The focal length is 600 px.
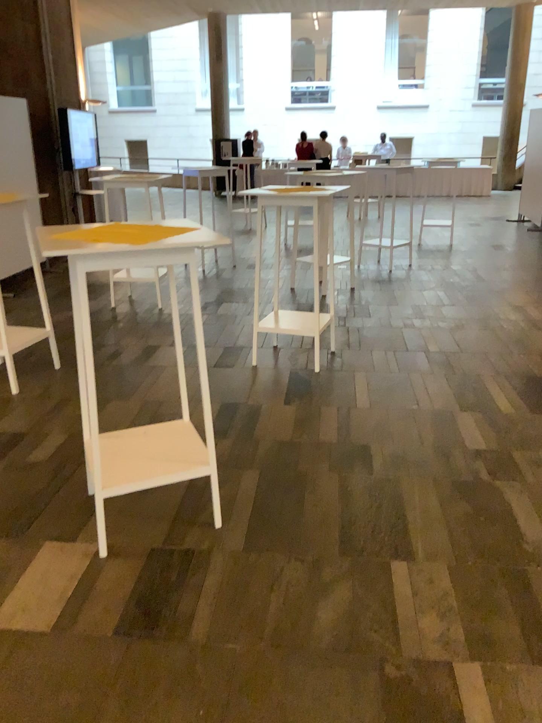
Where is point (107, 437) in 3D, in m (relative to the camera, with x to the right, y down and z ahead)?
(-0.71, 0.34, 2.59)

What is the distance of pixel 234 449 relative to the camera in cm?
312

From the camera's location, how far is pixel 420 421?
3396 mm

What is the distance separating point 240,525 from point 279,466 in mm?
516

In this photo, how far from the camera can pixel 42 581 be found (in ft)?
7.17

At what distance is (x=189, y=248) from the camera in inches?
87.7

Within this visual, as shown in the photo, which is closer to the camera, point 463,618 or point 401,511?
point 463,618

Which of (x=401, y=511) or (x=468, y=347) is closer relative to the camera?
(x=401, y=511)

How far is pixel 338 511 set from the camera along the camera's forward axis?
8.48ft

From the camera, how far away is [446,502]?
2619 mm

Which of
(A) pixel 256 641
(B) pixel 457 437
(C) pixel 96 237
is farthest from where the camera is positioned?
(B) pixel 457 437

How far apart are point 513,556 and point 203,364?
139 centimetres

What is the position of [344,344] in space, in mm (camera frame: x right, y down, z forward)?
(557, -114, 4633)

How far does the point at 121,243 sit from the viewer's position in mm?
2123

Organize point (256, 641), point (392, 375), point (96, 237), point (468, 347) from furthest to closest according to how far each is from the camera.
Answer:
point (468, 347) > point (392, 375) > point (96, 237) > point (256, 641)

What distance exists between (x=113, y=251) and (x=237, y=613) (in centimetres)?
129

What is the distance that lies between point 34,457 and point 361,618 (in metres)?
1.85

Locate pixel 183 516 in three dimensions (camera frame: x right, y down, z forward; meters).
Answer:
(-0.38, 0.67, 2.55)

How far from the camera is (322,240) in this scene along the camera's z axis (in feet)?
12.7

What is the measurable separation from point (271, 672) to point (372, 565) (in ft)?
2.02

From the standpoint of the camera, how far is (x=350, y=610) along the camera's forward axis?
6.70ft

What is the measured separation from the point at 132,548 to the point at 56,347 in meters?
2.48
